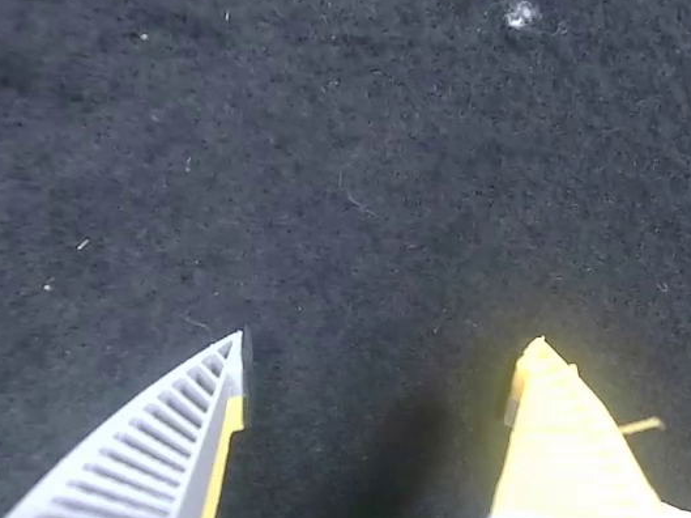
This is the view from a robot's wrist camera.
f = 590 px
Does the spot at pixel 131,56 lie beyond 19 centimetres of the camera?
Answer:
no
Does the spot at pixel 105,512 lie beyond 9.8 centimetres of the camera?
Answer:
no
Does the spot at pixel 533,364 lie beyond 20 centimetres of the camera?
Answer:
no
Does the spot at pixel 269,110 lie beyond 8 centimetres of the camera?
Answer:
yes
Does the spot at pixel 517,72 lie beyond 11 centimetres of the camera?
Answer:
yes
